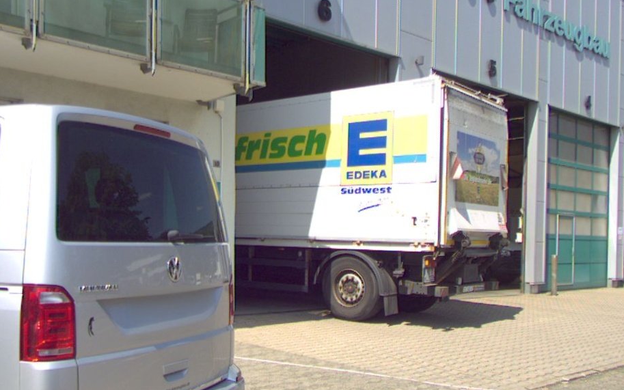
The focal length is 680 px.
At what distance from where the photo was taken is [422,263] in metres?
12.8

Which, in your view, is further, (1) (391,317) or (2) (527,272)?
(2) (527,272)

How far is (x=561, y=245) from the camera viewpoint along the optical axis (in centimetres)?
1972

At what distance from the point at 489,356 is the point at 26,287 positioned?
673 cm

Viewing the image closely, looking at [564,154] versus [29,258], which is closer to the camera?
[29,258]

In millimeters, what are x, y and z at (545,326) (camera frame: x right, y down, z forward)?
(3674, 2062, 11531)

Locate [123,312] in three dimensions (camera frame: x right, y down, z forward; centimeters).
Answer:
(-89, 53, 309)

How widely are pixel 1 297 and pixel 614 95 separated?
2186 cm

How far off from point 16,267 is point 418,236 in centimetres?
816

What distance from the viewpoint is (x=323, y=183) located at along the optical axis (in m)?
11.4

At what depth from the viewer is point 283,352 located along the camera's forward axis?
7946 millimetres

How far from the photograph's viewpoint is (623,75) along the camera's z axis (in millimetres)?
22465

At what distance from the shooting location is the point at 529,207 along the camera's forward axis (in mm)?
18534

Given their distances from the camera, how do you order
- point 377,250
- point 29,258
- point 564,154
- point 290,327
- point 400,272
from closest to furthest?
point 29,258, point 290,327, point 377,250, point 400,272, point 564,154

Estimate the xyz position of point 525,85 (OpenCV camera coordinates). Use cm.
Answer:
(504, -250, 1772)

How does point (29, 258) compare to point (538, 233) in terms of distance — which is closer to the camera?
point (29, 258)

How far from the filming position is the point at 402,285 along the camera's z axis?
10.8 meters

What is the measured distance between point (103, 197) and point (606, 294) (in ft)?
59.0

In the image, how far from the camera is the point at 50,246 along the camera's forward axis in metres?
2.74

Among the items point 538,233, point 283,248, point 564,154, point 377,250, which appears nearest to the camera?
point 377,250

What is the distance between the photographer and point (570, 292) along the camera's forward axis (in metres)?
18.5

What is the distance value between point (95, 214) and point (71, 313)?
455mm

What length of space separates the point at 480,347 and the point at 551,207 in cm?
1121
